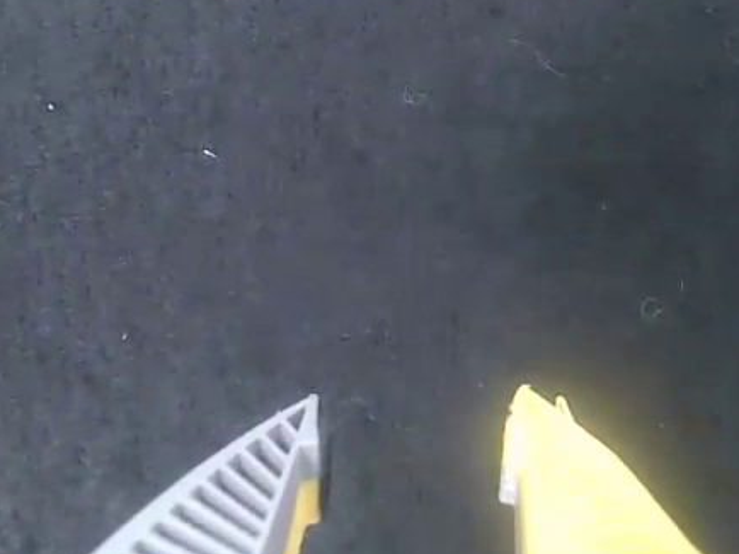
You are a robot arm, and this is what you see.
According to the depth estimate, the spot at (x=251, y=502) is 0.106 metres from the camera.
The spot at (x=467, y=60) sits 0.232 metres from the camera.
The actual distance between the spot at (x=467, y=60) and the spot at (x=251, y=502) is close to 0.164 metres.
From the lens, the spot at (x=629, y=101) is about 0.233 metres away.
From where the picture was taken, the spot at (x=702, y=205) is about 0.236 metres away.
